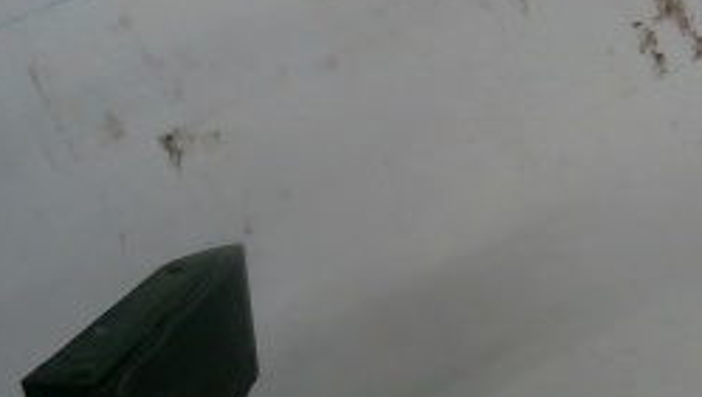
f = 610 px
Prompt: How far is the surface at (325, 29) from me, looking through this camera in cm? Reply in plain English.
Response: About 15.0 cm.

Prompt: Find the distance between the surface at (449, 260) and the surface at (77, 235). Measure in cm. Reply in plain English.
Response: Around 8.3 cm.

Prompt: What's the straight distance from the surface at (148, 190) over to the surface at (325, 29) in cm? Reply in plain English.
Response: roughly 5.5 cm

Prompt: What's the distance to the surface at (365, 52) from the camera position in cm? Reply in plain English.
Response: I'd say 14.9 cm.

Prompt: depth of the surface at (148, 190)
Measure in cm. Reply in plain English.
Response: Somewhere near 14.7 cm.

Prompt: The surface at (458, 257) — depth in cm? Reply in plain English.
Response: Around 14.2 cm.

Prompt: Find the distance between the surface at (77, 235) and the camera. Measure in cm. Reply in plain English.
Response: 14.6 cm from the camera.

